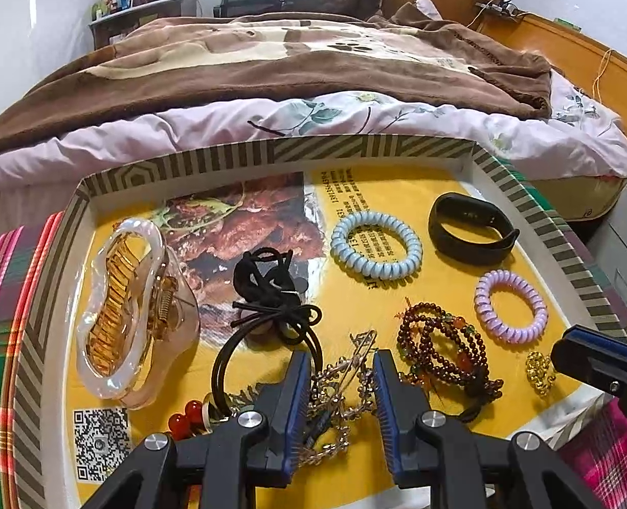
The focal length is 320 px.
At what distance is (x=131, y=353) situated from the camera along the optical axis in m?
0.105

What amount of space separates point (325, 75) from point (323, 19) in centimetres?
123.6

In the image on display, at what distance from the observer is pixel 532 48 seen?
1108 millimetres

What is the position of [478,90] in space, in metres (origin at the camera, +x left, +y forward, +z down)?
(-0.427, 0.676, -0.454)

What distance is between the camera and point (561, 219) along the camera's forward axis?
237mm

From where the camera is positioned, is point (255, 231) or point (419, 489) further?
point (255, 231)

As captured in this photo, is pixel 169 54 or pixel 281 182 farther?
pixel 169 54

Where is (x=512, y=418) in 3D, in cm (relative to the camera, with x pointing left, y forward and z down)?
(-9.9, 11.9, 8.2)

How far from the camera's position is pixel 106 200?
0.658 ft

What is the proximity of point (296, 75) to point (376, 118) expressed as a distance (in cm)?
22.1

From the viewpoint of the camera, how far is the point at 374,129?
18.03 inches

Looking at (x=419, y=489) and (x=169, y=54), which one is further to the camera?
(x=169, y=54)

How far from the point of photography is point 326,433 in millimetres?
116

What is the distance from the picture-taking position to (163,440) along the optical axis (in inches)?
2.57

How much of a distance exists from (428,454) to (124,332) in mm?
140

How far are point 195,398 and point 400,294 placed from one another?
11.9 centimetres

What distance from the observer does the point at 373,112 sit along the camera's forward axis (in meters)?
0.456

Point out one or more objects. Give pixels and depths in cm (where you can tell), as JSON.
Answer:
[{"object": "yellow-lined tray", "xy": [378, 147], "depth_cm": 23.4}, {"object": "tangled silver chain", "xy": [335, 398]}, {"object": "black wristband", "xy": [473, 237]}, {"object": "gold chain", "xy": [539, 370]}, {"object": "purple spiral tie", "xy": [511, 306]}, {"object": "brown bead bracelet", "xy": [442, 354]}]
